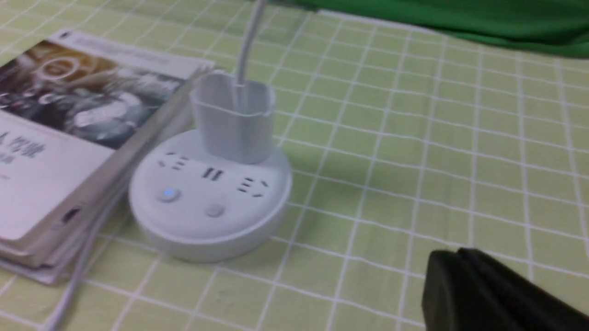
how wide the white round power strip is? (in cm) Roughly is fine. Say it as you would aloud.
thirteen centimetres
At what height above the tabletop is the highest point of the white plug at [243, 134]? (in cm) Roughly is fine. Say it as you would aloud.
nine centimetres
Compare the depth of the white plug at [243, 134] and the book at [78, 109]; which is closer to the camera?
the white plug
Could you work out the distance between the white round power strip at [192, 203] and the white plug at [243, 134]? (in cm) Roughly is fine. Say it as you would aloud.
seven centimetres
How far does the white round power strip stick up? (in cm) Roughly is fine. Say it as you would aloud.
three centimetres
